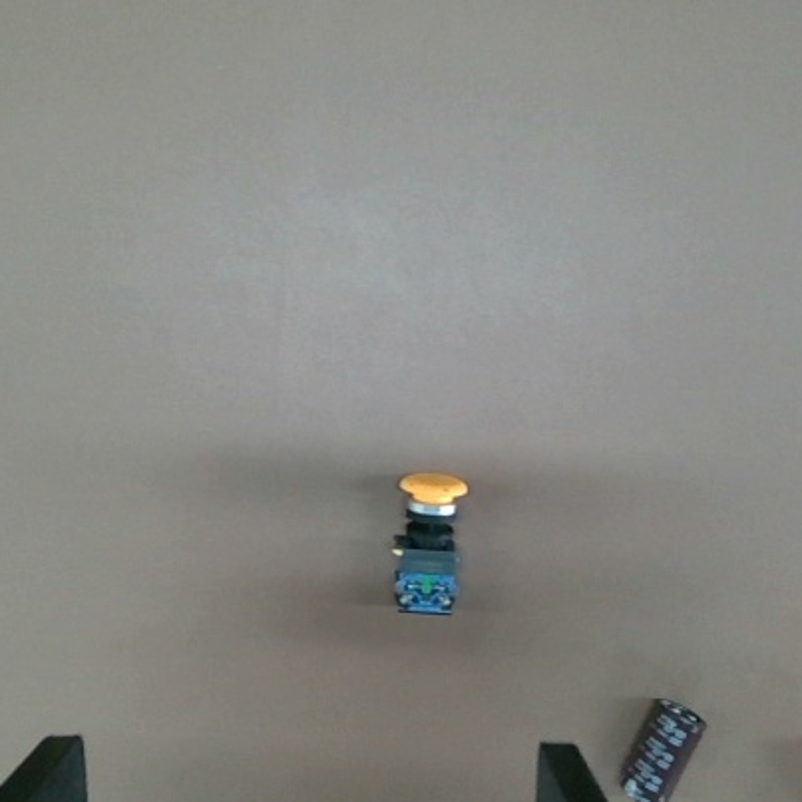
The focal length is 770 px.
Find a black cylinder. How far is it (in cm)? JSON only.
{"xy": [661, 751], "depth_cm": 46.7}
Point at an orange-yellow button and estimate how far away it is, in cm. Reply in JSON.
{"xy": [426, 532], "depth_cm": 45.2}
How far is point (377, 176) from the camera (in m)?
0.44
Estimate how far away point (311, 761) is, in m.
0.50
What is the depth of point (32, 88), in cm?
44.1
